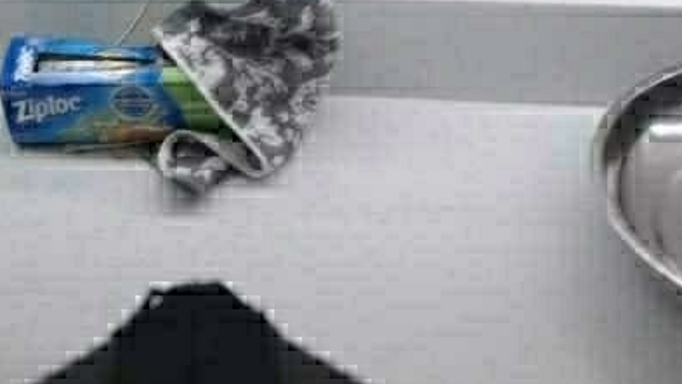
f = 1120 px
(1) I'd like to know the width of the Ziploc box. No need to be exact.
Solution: Approximately 8 centimeters
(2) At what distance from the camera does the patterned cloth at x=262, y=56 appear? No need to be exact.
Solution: Approximately 84 centimeters
